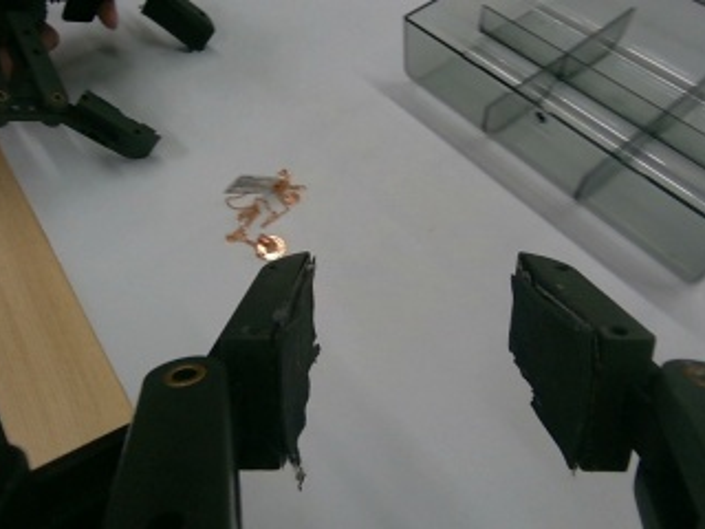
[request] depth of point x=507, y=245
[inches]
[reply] 9 in
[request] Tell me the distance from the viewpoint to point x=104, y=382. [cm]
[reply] 23 cm
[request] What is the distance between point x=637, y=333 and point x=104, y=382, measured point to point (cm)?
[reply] 23 cm
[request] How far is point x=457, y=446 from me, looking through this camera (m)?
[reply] 0.18 m
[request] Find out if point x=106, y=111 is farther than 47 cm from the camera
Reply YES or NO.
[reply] NO
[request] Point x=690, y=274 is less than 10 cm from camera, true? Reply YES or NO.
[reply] NO
